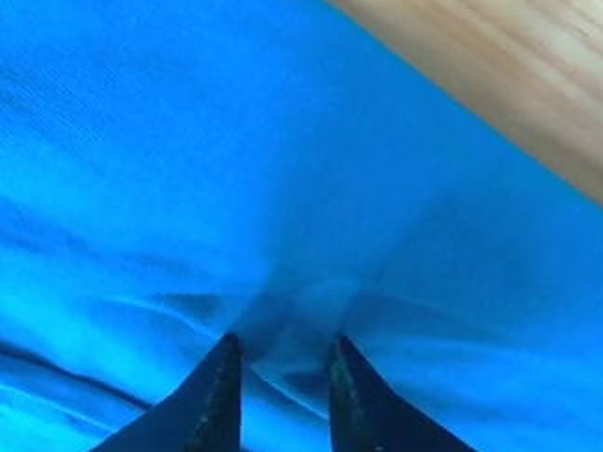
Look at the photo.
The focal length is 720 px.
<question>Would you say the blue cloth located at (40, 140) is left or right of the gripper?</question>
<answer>Going by the photo, left.</answer>
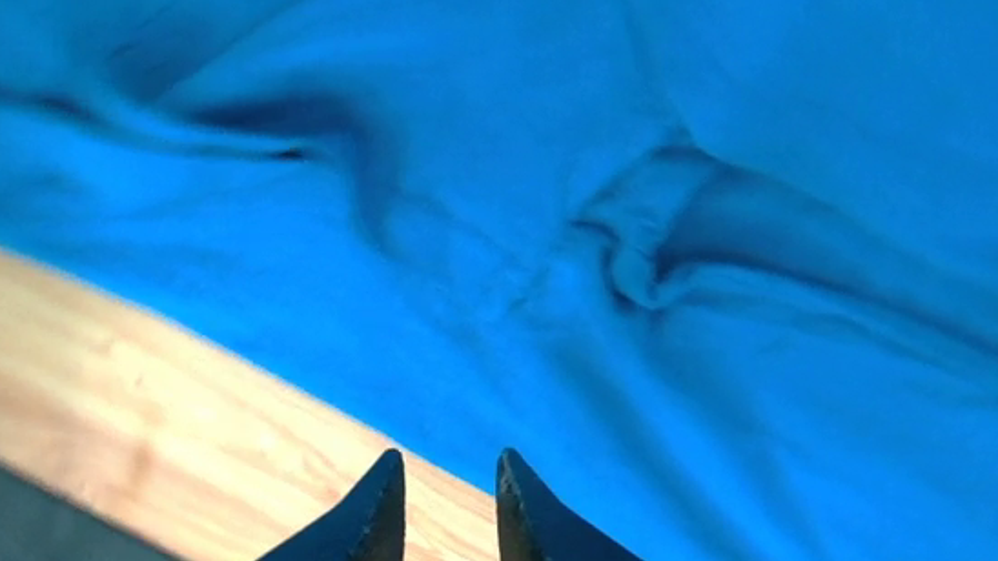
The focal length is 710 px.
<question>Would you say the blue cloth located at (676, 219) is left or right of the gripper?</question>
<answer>Going by the photo, right.</answer>
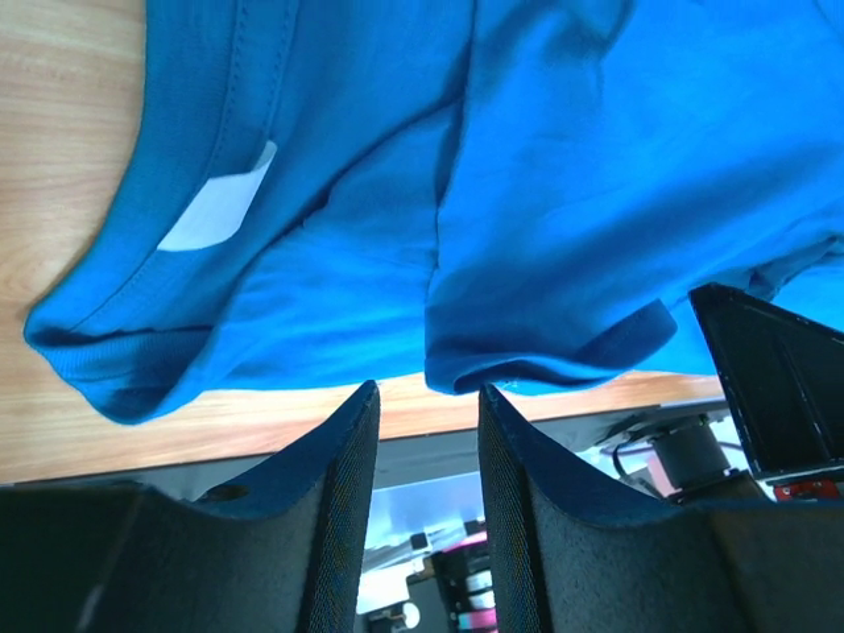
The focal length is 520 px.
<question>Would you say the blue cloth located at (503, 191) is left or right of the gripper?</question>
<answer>Going by the photo, right.</answer>
